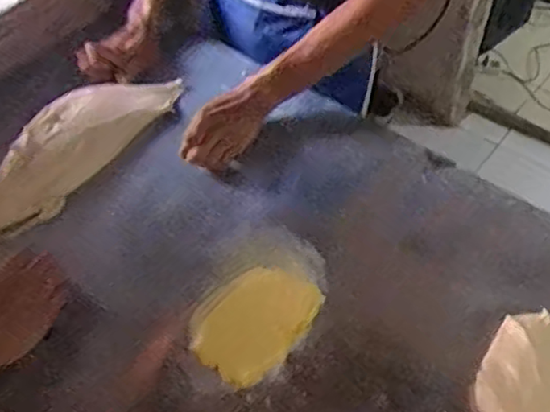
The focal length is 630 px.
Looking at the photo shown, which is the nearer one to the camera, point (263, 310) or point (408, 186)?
point (263, 310)

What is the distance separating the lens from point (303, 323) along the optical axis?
0.690 meters

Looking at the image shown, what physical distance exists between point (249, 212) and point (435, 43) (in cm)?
134.2

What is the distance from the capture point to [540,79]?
2.204 metres

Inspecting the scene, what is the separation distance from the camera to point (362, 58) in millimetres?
910

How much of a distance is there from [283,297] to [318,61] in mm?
339

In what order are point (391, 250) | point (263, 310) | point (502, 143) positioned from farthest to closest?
point (502, 143)
point (391, 250)
point (263, 310)

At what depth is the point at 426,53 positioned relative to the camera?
1958mm

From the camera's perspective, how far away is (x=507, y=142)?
2.101 meters

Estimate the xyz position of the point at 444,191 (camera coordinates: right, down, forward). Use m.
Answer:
(0.213, -0.018, 0.802)

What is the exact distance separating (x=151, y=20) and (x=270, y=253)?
1.550 feet

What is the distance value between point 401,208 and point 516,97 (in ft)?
4.728

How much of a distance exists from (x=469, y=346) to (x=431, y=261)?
112 millimetres

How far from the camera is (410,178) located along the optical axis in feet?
2.713

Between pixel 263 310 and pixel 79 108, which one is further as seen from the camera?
pixel 79 108

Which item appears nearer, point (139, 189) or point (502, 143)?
point (139, 189)

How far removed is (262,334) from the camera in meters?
0.674

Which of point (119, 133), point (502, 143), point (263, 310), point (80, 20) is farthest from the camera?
point (502, 143)

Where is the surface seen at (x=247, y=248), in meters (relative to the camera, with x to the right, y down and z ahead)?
(-0.034, 0.052, 0.778)

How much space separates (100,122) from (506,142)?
1.605m

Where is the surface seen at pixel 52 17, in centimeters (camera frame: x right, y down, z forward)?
(-34.2, -29.1, 96.5)

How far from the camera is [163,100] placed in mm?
906

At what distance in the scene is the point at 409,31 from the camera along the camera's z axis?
1.020 metres
